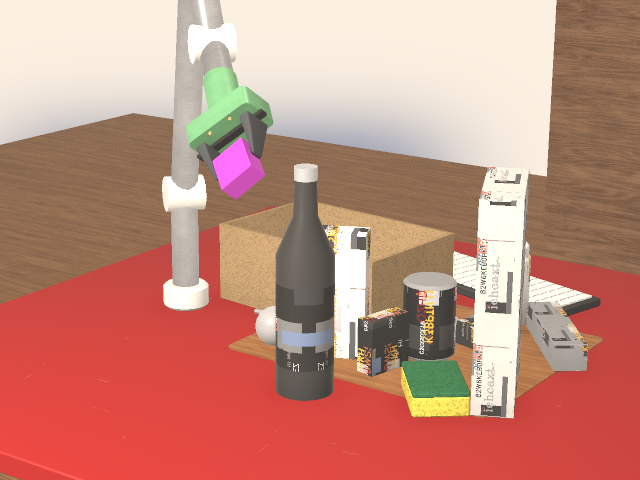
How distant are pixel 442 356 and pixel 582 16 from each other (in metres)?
3.032

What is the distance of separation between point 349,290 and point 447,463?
14.11 inches

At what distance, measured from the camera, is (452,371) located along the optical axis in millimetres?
1809

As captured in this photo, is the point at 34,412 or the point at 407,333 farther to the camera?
the point at 407,333

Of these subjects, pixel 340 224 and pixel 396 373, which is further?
pixel 340 224

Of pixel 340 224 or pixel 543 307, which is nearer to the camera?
pixel 543 307

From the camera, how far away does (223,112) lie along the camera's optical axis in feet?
5.809

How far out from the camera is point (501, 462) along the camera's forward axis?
64.10 inches

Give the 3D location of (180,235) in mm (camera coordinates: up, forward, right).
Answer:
(7, 2105, -210)

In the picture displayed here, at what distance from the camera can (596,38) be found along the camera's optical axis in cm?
471.4

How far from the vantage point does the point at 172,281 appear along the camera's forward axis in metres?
2.153

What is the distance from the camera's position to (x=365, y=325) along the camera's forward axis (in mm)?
1863

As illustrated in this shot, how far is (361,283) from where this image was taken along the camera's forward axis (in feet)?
6.240

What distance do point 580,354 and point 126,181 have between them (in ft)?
16.264

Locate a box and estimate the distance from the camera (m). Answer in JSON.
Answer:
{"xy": [499, 291], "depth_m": 1.702}

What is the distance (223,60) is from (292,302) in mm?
342

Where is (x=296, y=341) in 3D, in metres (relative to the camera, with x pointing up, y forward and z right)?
(-0.129, 1.777, -0.030)

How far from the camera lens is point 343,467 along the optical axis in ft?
5.289

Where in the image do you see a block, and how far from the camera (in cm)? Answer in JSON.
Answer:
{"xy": [238, 169], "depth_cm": 172.7}
